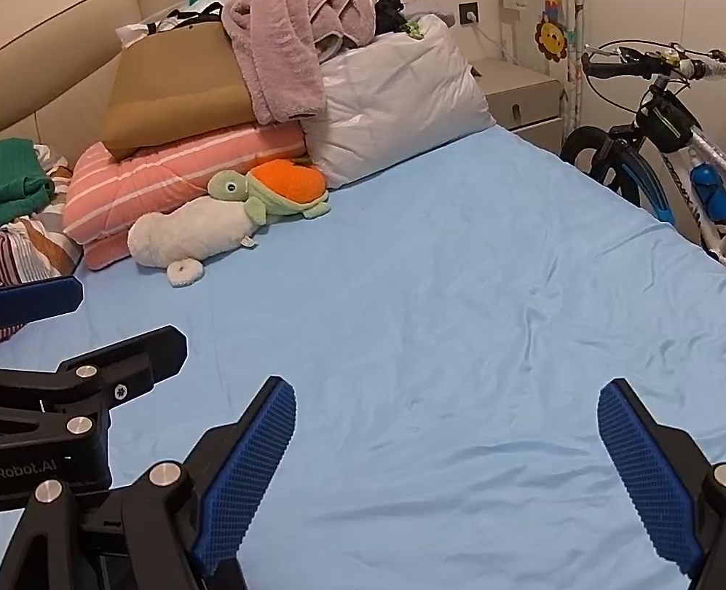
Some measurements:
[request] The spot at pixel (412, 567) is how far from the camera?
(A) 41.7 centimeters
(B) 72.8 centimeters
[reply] A
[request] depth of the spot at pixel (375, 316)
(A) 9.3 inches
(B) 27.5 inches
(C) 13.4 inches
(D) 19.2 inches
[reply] B
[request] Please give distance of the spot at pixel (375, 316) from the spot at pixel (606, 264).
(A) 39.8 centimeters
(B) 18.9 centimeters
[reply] A
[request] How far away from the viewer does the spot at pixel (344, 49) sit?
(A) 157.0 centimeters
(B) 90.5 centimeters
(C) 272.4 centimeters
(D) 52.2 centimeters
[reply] B
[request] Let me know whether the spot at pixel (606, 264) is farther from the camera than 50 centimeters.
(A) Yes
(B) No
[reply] A
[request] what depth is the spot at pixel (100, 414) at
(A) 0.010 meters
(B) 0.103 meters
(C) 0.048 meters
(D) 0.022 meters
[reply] B
